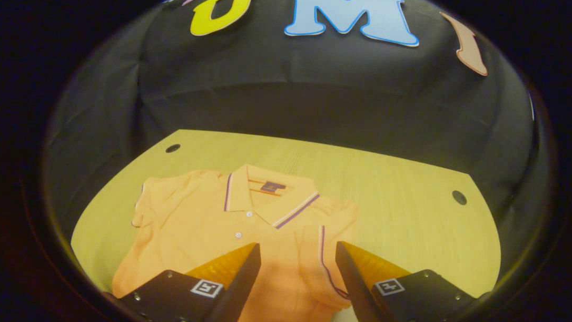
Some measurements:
Compute the depth difference, the surface at (164, 125) minus the orange polo shirt @ (255, 227). Close to 379mm.
The surface at (163, 147) or the yellow table @ (407, 207), which one's closer? Pretty sure it's the yellow table @ (407, 207).
Give me the depth of the surface at (233, 77). Close to 443mm.
